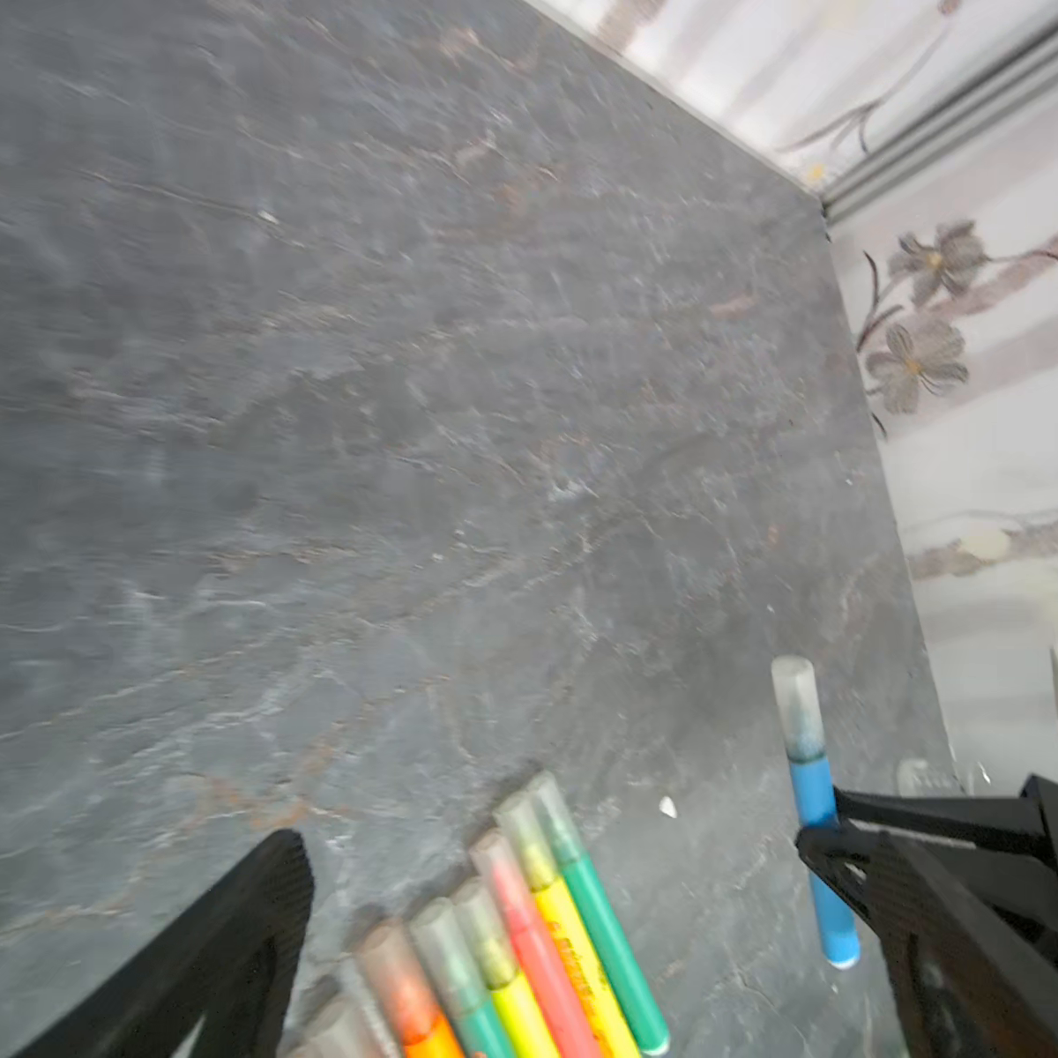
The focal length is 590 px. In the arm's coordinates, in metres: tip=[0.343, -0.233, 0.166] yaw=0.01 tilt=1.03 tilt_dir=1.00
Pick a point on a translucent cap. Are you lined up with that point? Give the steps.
Translucent cap: at (435, 931)
Going straight down, the gripper lands at: (281, 802)
Error right in the picture ≈ 0.056 m
Error up in the picture ≈ -0.043 m
Picture right, in the arm's axes = (cos(yaw), sin(yaw)) = (cos(0.01), sin(0.01)) = (1.000, 0.010)
Picture up, in the arm's axes = (-sin(yaw), cos(yaw)) = (-0.010, 1.000)
Move = error right × picture right + error up × picture up = 0.056 × (1.000, 0.010) + (-0.043) × (-0.010, 1.000) = (0.056, -0.042) m
Goal = tip + move = (0.343, -0.233) + (0.056, -0.042) = (0.399, -0.275) m
Length of the move = √(0.056² + (-0.042)²) = 0.070 m
Lined up (within 0.02 m)? 0.070 ≥ 0.02, so no
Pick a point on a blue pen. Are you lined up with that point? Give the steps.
Blue pen: at (794, 674)
Going straight down, the gripper lands at: (281, 802)
Error right in the picture ≈ 0.135 m
Error up in the picture ≈ 0.039 m
Picture right, in the arm's axes = (cos(yaw), sin(yaw)) = (cos(0.01), sin(0.01)) = (1.000, 0.010)
Picture up, in the arm's axes = (-sin(yaw), cos(yaw)) = (-0.010, 1.000)
Move = error right × picture right + error up × picture up = 0.135 × (1.000, 0.010) + 0.039 × (-0.010, 1.000) = (0.135, 0.040) m
Goal = tip + move = (0.343, -0.233) + (0.135, 0.040) = (0.478, -0.193) m
Length of the move = √(0.135² + 0.040²) = 0.141 m
Lined up (within 0.02 m)? 0.141 ≥ 0.02, so no
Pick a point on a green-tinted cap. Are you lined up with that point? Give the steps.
Green-tinted cap: at (547, 795)
Going straight down, the gripper lands at: (281, 802)
Error right in the picture ≈ 0.107 m
Error up in the picture ≈ -0.003 m
Picture right, in the arm's axes = (cos(yaw), sin(yaw)) = (cos(0.01), sin(0.01)) = (1.000, 0.010)
Picture up, in the arm's axes = (-sin(yaw), cos(yaw)) = (-0.010, 1.000)
Move = error right × picture right + error up × picture up = 0.107 × (1.000, 0.010) + (-0.003) × (-0.010, 1.000) = (0.107, -0.002) m
Goal = tip + move = (0.343, -0.233) + (0.107, -0.002) = (0.450, -0.235) m
Length of the move = √(0.107² + (-0.002)²) = 0.107 m
Lined up (within 0.02 m)? 0.107 ≥ 0.02, so no
